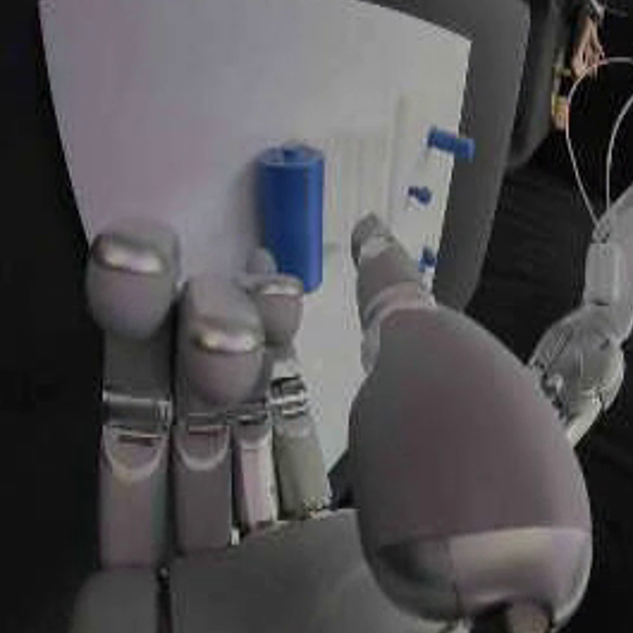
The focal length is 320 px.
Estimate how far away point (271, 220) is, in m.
0.155
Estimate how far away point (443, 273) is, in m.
0.508
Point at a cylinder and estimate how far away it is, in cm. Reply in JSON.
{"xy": [290, 199], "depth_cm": 14.6}
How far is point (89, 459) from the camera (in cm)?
13.3
